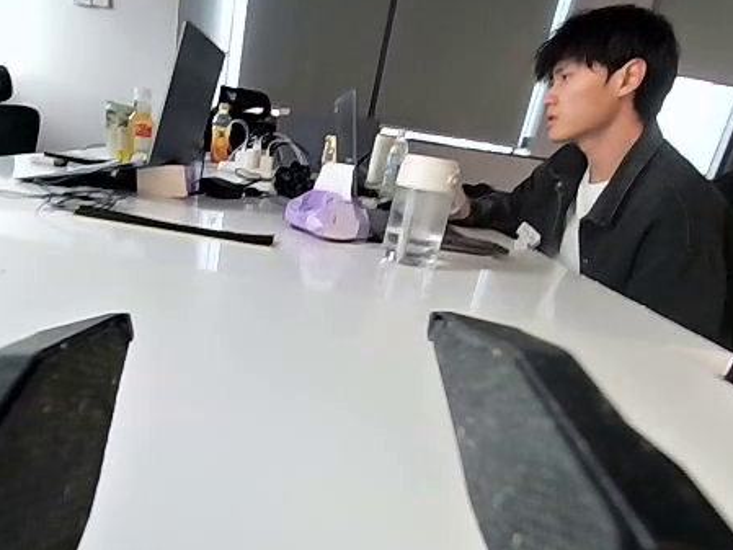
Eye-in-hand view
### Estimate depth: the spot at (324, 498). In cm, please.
21.3

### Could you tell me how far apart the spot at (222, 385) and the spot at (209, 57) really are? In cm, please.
83.2

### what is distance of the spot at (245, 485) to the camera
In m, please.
0.209

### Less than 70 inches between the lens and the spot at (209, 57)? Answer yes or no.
yes

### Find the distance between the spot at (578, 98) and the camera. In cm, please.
93.5

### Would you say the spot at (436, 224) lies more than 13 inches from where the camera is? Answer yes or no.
yes

